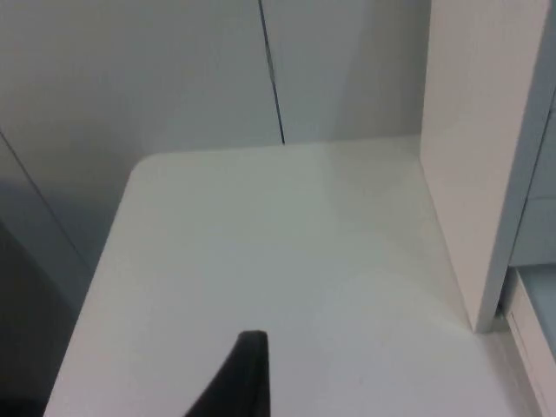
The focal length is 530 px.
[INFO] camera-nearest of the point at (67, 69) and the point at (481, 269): the point at (481, 269)
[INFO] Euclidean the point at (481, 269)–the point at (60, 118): 556 mm
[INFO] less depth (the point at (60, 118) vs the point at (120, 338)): the point at (120, 338)
